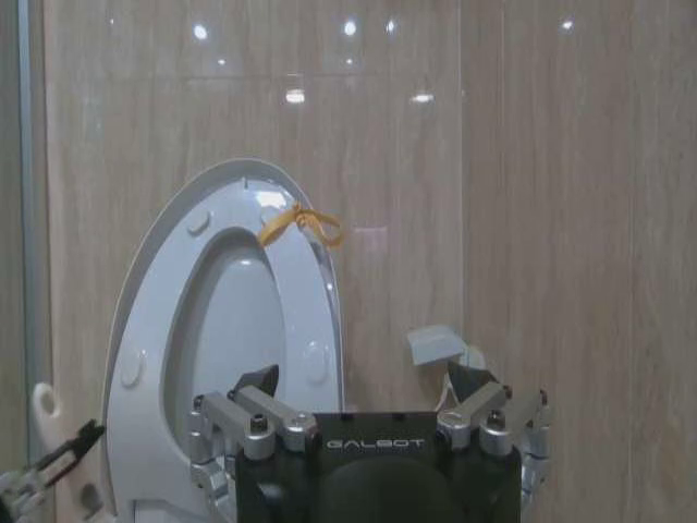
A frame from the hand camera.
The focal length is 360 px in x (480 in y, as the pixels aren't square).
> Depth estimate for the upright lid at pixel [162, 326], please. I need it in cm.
58.3
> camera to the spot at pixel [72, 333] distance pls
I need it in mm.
874
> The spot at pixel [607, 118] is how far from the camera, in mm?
381
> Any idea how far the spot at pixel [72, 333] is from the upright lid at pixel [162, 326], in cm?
48.8
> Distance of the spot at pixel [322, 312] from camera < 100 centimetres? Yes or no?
Yes.
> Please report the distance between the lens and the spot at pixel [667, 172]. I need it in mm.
309
